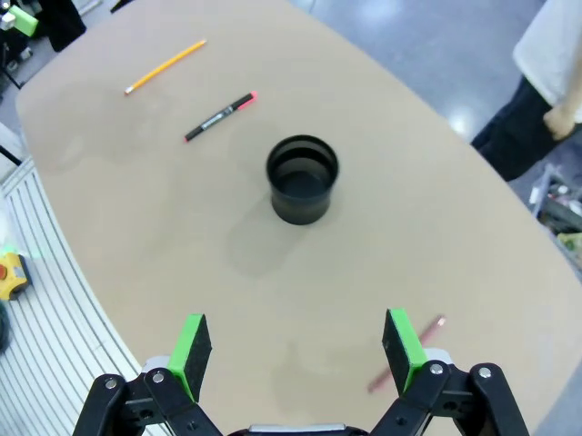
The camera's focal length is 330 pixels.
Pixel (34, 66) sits 1.756 m from the camera.
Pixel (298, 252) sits 0.438 m from the camera.
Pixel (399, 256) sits 0.434 m from the camera.
